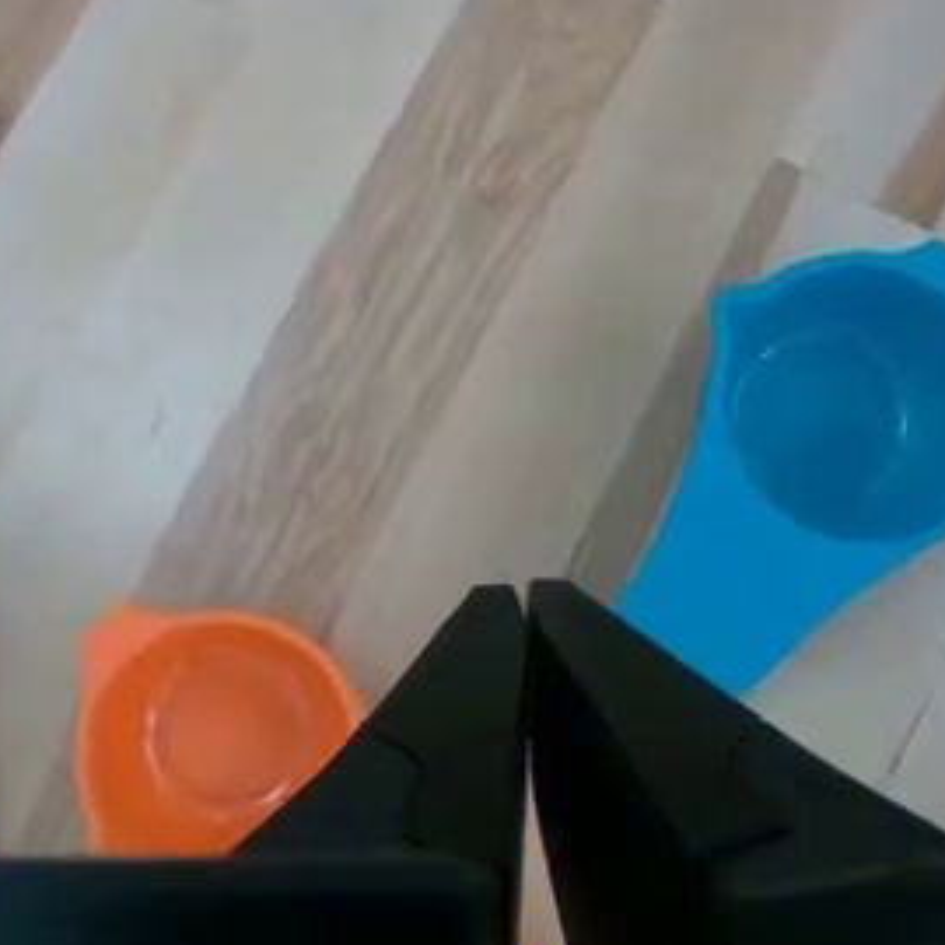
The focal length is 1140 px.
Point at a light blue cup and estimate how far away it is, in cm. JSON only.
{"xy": [859, 411], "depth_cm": 27.5}
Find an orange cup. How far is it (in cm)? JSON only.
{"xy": [218, 715], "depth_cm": 26.1}
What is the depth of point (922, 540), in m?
0.242
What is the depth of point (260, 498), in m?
0.282
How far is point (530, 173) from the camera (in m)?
0.292
